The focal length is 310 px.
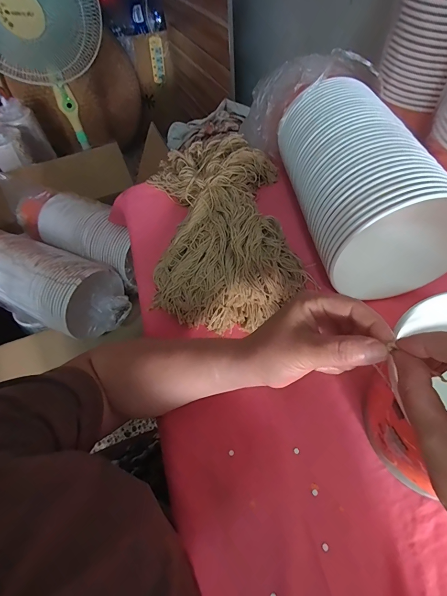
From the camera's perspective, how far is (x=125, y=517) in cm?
23.8

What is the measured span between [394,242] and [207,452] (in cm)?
34.9

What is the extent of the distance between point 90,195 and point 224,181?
0.700 metres

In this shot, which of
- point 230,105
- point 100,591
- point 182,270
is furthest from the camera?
point 230,105

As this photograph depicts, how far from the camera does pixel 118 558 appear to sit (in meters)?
0.219

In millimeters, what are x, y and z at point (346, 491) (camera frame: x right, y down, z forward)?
(118, 185, 302)

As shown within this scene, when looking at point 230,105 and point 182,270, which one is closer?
point 182,270

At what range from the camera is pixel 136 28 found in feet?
5.701

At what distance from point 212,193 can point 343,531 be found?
430 mm

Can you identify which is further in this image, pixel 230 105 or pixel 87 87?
pixel 87 87

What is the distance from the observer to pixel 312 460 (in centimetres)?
31.8

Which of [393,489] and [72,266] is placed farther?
[72,266]

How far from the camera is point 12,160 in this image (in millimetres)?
1412

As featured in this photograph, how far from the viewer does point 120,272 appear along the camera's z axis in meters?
0.722

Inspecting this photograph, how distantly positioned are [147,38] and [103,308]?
180.3cm

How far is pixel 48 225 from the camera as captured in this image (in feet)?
2.625

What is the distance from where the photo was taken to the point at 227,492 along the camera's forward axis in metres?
0.316

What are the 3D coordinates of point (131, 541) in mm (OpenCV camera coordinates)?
(-67, 178, 234)

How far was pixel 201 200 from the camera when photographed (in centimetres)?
46.9

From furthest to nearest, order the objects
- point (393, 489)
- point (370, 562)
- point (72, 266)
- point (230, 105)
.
point (230, 105) → point (72, 266) → point (393, 489) → point (370, 562)

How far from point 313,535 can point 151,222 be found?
0.468m

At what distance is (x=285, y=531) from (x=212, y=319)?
229mm

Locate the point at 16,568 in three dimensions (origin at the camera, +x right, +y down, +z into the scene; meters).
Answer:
(-0.119, 0.155, 0.185)
